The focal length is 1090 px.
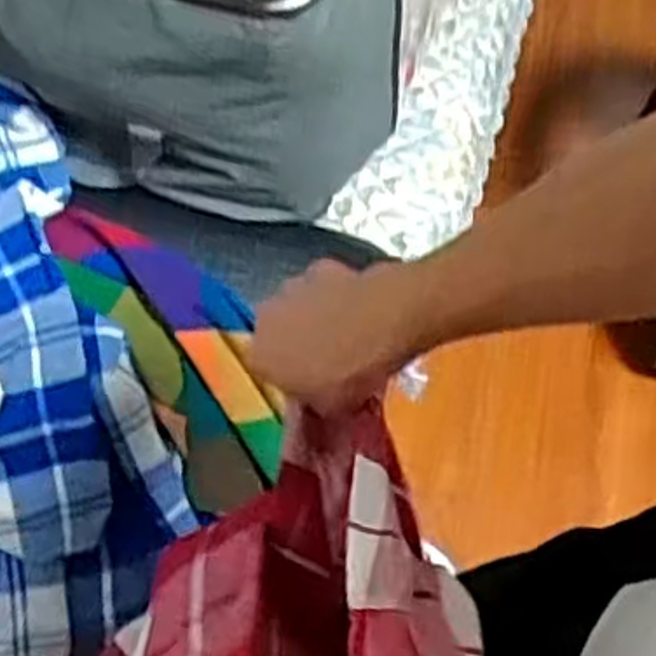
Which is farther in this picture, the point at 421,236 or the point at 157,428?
the point at 421,236

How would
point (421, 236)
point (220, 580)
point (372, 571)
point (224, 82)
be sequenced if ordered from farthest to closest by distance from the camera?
point (421, 236), point (224, 82), point (220, 580), point (372, 571)

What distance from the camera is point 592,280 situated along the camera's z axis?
459 mm

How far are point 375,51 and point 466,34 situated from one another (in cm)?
35.1

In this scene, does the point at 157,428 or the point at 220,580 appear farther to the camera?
the point at 157,428

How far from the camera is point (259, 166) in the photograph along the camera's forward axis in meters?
0.91

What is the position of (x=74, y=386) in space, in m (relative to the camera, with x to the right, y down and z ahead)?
(-0.198, 0.046, 0.836)

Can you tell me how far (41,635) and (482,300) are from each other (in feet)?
1.81

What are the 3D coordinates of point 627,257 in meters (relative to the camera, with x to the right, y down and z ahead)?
(0.118, -0.028, 0.446)

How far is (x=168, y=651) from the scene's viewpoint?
0.61 m

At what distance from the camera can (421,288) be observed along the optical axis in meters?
0.50

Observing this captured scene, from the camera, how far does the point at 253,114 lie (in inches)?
33.55

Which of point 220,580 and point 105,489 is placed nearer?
point 220,580

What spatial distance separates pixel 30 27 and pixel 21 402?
0.29 m

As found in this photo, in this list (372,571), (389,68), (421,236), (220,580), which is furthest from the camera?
(421,236)

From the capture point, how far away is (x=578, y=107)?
1.52 meters

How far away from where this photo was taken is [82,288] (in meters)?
0.88

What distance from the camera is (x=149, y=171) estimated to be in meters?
0.92

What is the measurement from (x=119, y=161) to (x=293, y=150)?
0.527 ft

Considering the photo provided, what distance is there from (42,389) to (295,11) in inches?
13.53

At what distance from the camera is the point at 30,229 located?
862 mm

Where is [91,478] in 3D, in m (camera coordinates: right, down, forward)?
(-0.187, 0.119, 0.849)

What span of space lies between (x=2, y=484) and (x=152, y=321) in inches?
6.96
